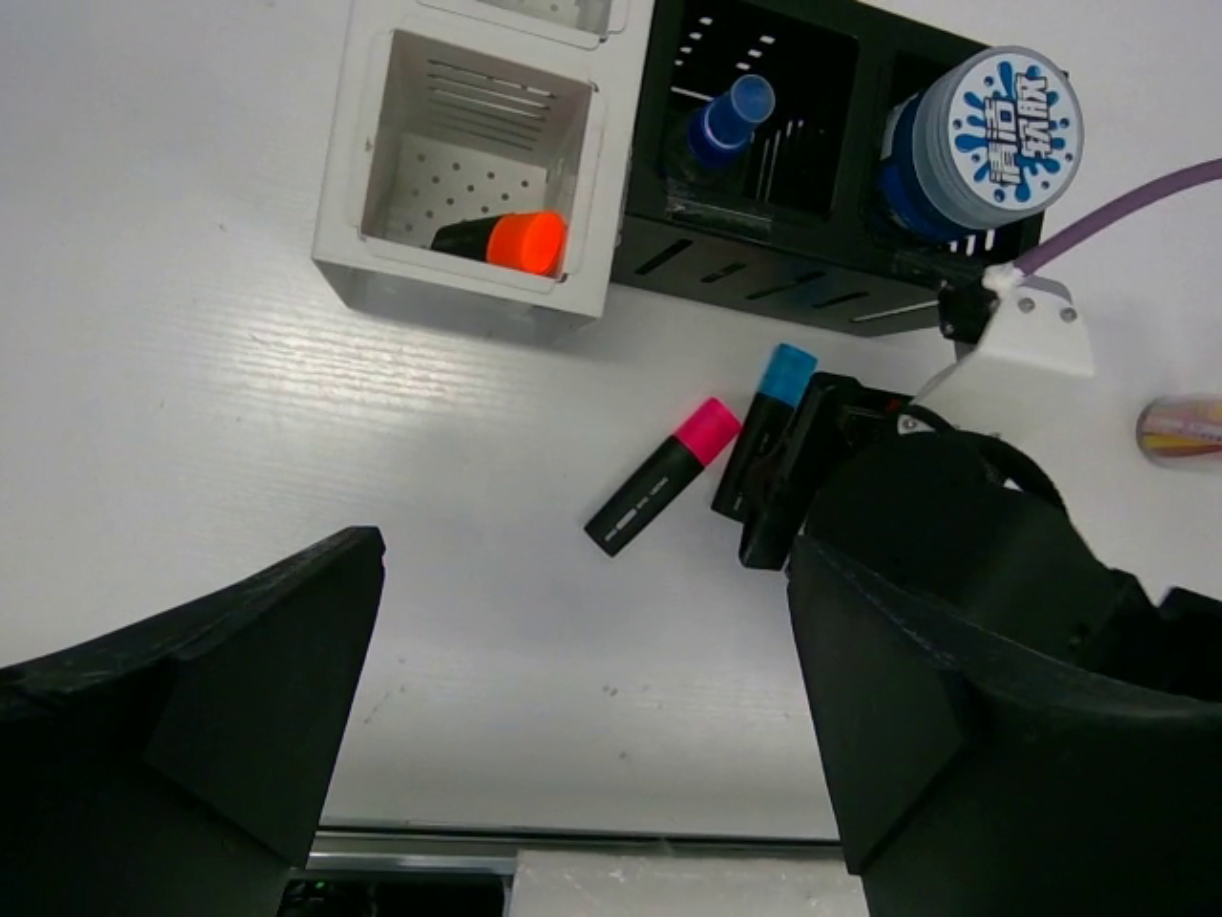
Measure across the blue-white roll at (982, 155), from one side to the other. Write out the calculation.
Physical size ≈ 6.1 cm
Edges: (951, 72), (1008, 224)
Size in the image = √((1008 − 951)² + (224 − 72)²) = 162 px
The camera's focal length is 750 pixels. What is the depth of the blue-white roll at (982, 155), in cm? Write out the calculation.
Depth = focal length × physical size ÷ size in the image = 750 × 6.1 ÷ 162 = 28.2 cm
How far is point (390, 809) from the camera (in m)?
0.407
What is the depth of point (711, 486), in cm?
43.7
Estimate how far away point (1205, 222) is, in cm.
50.7
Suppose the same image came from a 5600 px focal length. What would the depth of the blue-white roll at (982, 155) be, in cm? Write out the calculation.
Depth = focal length × physical size ÷ size in the image = 5600 × 6.1 ÷ 162 = 210.9 cm
